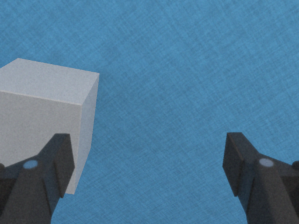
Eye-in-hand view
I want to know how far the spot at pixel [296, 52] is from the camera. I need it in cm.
approx. 22.9 cm

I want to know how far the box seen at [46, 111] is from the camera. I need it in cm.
approx. 17.9 cm

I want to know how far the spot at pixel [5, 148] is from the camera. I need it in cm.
approx. 19.3 cm

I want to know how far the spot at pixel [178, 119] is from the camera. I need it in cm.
approx. 25.8 cm

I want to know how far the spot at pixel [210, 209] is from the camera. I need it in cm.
approx. 30.8 cm

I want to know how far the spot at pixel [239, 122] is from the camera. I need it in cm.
approx. 25.9 cm

